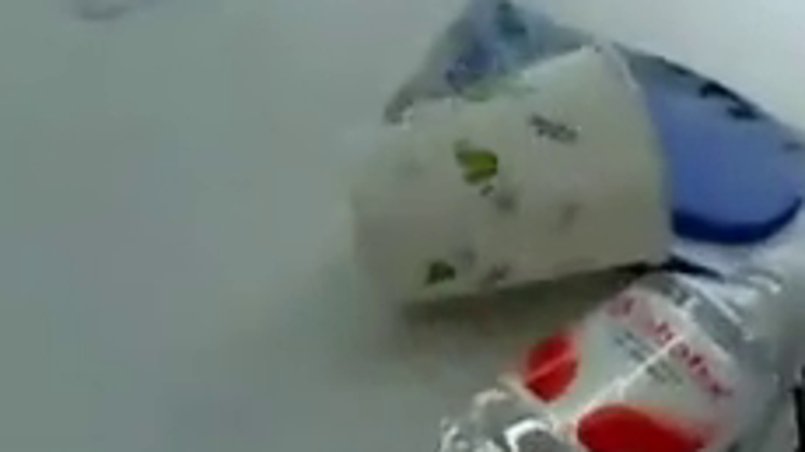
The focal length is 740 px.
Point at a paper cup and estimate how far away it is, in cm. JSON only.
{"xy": [523, 180], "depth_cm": 19.1}
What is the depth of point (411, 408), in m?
0.21
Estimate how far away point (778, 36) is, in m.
0.41
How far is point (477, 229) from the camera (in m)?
0.20
